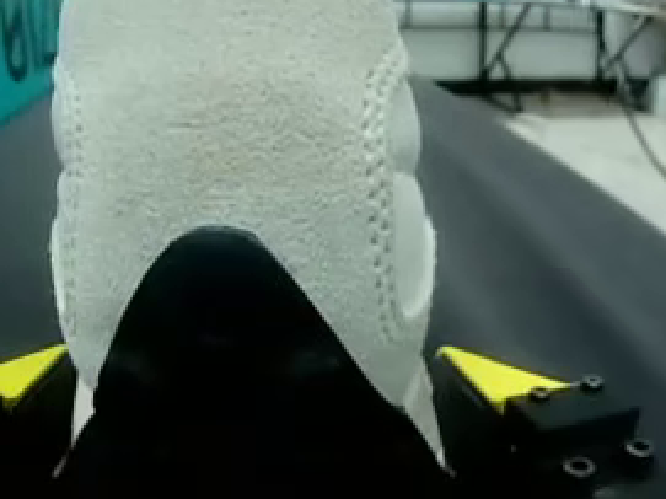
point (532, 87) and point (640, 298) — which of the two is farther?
point (532, 87)

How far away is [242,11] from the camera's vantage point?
0.217ft

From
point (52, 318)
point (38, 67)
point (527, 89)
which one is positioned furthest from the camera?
point (527, 89)

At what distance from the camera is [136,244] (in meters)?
0.07

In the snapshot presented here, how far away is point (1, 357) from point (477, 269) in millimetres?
170

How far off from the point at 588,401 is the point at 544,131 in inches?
117.10

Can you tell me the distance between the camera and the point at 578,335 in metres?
0.16

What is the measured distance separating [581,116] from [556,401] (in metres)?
3.44

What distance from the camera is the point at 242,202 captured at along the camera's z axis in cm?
7.0

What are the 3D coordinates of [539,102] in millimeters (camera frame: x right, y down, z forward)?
(1426, -936, 3232)

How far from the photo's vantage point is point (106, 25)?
0.07 meters

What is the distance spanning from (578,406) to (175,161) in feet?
0.24

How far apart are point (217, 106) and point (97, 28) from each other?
23 mm

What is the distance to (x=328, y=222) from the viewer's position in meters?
0.07

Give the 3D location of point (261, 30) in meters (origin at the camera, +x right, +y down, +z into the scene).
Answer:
(-0.009, -0.030, 0.067)

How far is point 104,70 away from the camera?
6.7cm

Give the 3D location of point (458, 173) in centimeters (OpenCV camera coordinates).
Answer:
(6.8, -3.9, 27.2)

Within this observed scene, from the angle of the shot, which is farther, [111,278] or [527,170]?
[527,170]

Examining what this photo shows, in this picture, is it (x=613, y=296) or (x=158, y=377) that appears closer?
(x=158, y=377)

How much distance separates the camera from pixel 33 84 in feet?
1.41

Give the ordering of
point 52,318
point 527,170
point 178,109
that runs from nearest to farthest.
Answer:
1. point 178,109
2. point 52,318
3. point 527,170

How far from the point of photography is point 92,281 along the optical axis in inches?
2.86

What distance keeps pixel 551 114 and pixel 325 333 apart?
3.36 m
